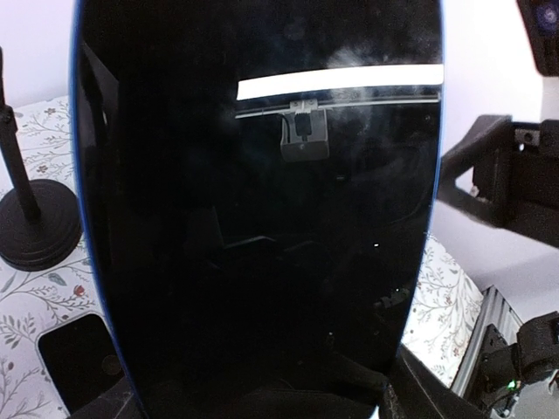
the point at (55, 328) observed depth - 8 inches
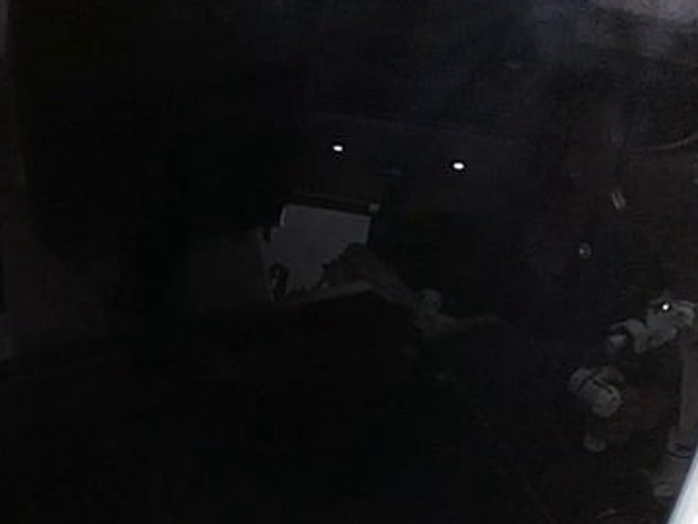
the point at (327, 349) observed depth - 2 inches
